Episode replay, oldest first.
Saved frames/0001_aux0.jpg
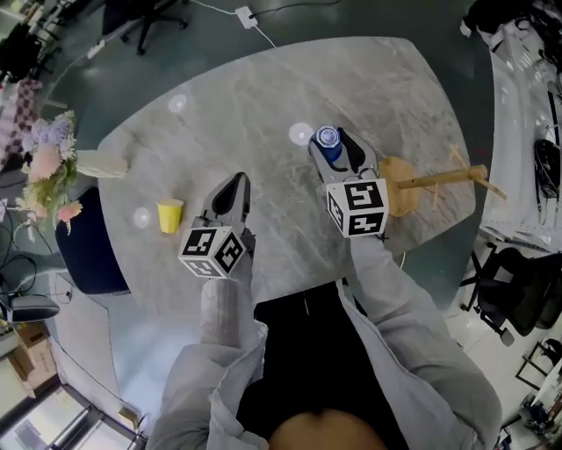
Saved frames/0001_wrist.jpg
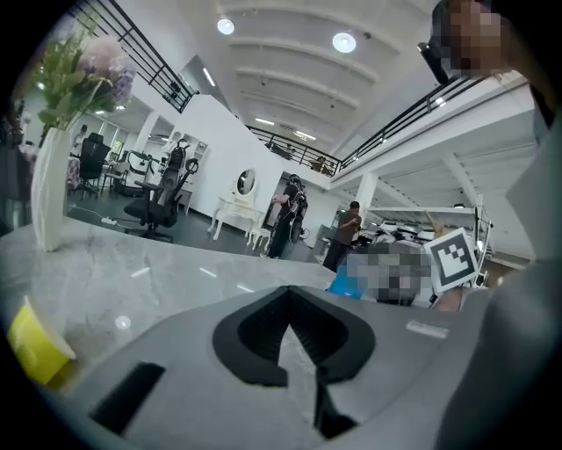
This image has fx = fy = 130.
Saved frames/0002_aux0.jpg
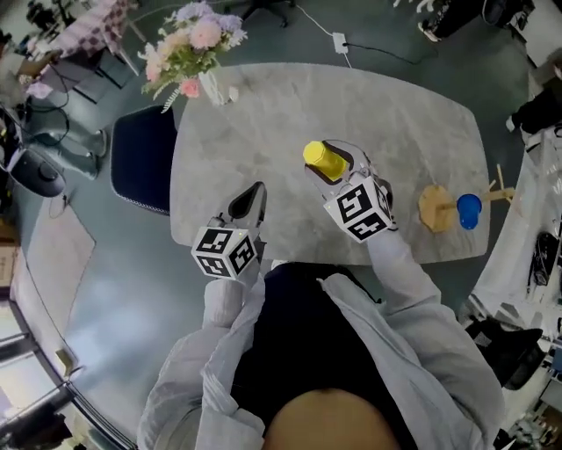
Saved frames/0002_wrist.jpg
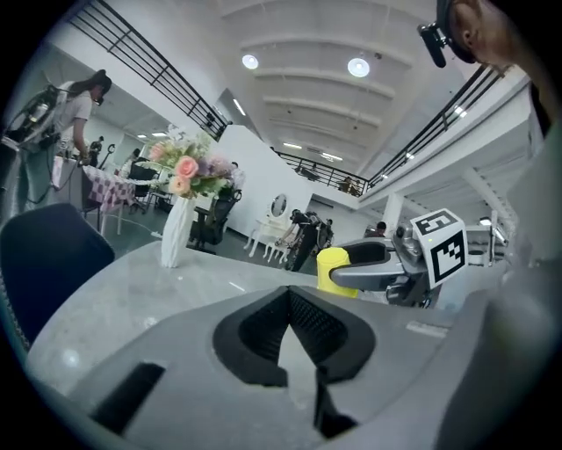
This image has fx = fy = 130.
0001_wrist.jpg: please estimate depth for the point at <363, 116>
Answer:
3.50 m
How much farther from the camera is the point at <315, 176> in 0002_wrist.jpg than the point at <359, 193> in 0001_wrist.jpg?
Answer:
2.94 m
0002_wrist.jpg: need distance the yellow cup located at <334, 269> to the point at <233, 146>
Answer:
5.08 m
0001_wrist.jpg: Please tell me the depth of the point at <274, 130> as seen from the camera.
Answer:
7.13 m
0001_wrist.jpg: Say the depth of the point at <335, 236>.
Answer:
2.28 m
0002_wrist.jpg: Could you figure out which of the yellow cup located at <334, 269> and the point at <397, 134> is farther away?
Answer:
The point at <397, 134>
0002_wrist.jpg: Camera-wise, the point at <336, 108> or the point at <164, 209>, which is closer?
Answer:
The point at <164, 209>
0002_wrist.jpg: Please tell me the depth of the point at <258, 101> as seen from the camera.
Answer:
5.08 m
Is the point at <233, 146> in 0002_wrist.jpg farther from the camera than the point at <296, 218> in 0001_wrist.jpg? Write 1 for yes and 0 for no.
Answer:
1
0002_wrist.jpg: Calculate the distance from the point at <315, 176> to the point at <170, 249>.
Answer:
5.77 m
